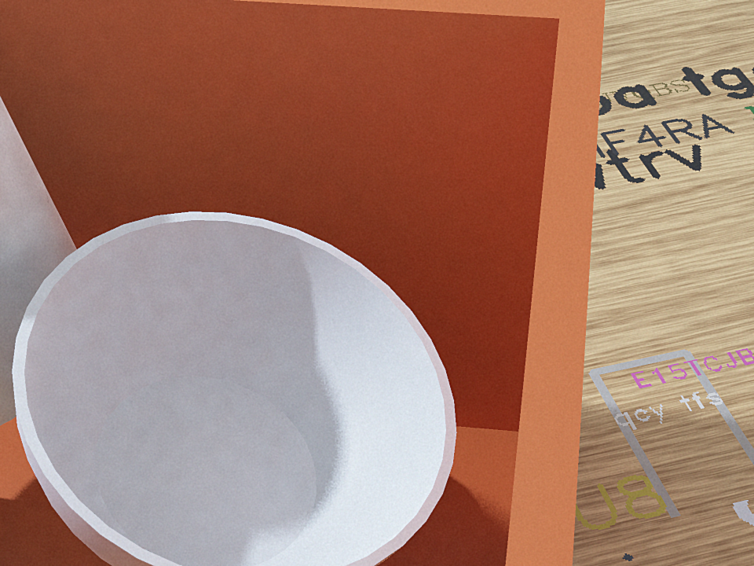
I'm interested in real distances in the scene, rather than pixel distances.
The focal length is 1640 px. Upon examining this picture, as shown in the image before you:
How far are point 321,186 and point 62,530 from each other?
14.4cm

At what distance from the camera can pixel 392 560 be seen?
0.533 metres

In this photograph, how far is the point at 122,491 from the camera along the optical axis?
451 millimetres

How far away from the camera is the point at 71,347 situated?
452mm

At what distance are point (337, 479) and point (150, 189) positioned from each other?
0.404 feet

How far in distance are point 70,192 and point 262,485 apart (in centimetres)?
13.0

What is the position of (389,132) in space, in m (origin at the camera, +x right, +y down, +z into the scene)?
(0.004, -0.046, 0.503)

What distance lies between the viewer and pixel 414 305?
547mm

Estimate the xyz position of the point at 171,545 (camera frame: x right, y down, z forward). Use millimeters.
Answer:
(-56, 71, 445)

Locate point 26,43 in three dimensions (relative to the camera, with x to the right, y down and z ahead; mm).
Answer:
(-107, -73, 500)

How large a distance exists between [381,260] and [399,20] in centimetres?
9.1

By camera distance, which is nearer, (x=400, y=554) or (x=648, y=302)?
(x=400, y=554)

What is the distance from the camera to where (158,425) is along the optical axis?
46.8 cm

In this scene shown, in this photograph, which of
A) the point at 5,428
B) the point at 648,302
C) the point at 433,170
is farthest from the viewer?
the point at 648,302

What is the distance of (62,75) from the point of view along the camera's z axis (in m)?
0.506

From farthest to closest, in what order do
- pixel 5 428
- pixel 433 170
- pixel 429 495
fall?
pixel 5 428, pixel 433 170, pixel 429 495

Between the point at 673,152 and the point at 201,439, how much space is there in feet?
1.036

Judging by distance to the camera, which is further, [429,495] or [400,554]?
[400,554]

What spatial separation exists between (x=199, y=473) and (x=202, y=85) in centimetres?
12.1

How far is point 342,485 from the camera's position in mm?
466

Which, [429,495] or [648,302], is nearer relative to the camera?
[429,495]

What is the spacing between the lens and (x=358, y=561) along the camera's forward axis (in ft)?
1.342

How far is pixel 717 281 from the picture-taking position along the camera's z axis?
25.33 inches
